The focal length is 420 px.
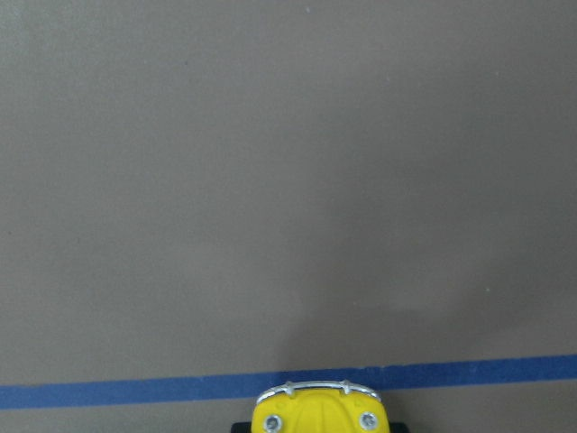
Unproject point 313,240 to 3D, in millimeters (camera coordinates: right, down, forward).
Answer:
(10, 9, 166)

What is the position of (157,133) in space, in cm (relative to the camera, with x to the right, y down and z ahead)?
(-5.1, -3.3, 16.4)

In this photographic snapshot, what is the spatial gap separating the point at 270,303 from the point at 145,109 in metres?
0.091

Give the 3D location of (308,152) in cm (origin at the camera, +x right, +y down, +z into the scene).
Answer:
(0.8, -2.6, 16.4)

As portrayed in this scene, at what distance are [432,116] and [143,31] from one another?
0.116m

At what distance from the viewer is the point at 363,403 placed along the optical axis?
5.45 inches

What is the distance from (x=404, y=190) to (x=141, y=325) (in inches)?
4.66

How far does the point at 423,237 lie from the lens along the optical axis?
16.6 centimetres

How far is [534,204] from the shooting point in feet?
0.539

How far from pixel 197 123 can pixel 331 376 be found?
114mm

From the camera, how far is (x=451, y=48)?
161 millimetres

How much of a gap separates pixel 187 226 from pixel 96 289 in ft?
0.147

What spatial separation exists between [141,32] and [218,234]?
0.083m

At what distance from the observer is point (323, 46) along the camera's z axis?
16.1cm

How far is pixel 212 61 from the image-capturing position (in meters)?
0.162

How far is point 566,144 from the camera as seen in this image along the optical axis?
16.2 centimetres

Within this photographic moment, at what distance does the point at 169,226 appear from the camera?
0.167m

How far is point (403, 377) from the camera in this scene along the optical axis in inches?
6.68
